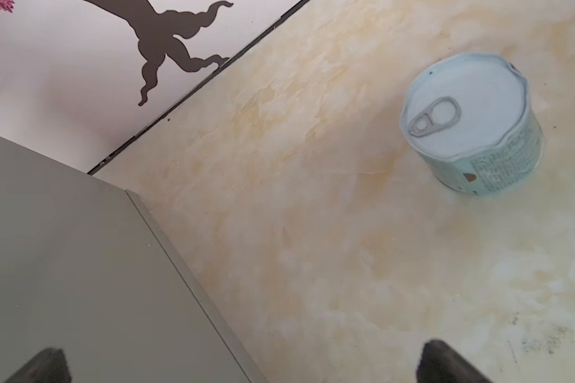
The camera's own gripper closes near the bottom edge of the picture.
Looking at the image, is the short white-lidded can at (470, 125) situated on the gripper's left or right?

Hmm, right.

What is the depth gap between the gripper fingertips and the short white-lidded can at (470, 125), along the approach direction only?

Approximately 0.147 m.

